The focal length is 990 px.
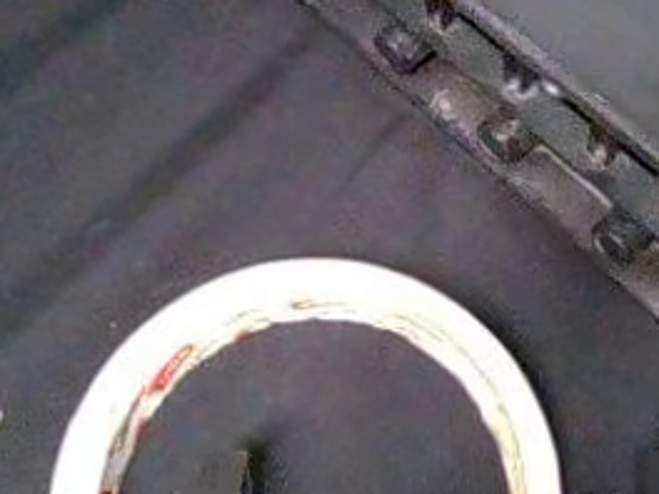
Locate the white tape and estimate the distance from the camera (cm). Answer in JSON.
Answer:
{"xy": [308, 455], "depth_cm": 19.4}

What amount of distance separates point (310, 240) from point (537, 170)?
0.166 ft

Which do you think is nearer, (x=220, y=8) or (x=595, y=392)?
(x=595, y=392)

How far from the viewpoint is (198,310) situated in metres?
0.198

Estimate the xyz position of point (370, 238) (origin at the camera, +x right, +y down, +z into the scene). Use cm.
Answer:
(0.9, -0.2, 21.0)

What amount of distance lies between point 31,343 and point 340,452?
0.228 feet

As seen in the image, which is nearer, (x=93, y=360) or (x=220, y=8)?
(x=93, y=360)

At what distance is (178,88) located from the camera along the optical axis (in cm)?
23.2

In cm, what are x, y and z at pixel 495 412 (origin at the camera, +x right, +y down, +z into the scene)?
(3.1, 3.1, 18.5)

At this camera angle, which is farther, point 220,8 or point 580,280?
point 220,8

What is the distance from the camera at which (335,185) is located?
21.6cm

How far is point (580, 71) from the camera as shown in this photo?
0.391 ft

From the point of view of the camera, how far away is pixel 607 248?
0.191 m

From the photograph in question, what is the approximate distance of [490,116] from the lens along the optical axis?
0.201m

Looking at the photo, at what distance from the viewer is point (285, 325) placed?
20.5 cm

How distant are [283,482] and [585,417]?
59 millimetres

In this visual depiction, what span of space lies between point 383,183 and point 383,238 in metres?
0.013

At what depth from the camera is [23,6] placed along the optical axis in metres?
0.249
